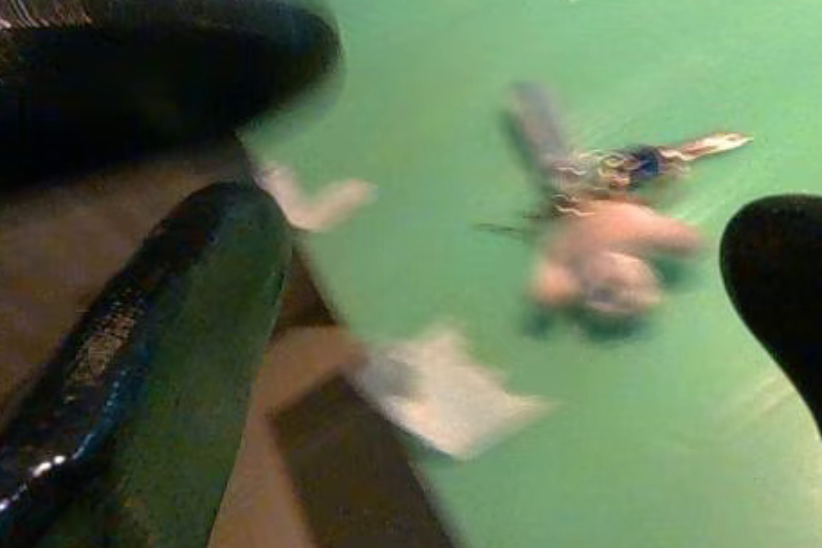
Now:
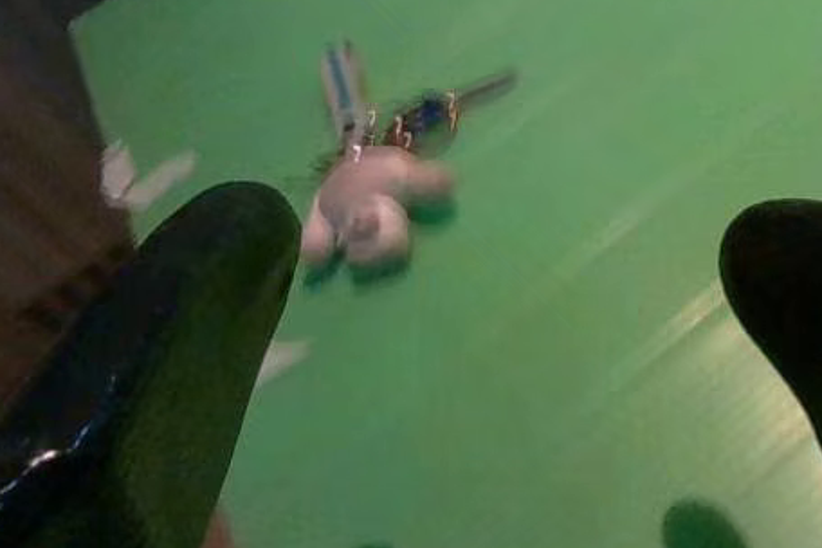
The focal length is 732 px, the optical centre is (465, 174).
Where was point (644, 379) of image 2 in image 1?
out of view
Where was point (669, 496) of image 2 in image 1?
out of view
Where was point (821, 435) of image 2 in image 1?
on the gripper
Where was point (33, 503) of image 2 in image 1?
on the gripper
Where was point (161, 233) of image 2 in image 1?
on the gripper
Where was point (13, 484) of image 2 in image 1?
on the gripper
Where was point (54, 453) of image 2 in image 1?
on the gripper
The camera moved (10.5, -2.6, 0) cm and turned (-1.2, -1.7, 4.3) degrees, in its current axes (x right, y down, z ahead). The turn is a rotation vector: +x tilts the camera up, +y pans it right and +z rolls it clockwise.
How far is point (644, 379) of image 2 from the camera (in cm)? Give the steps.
In image 1: out of view, so can't triangulate
Depth by eye ≈ 18.9 cm
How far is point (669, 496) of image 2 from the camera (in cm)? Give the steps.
In image 1: out of view, so can't triangulate
Depth by eye ≈ 16.9 cm
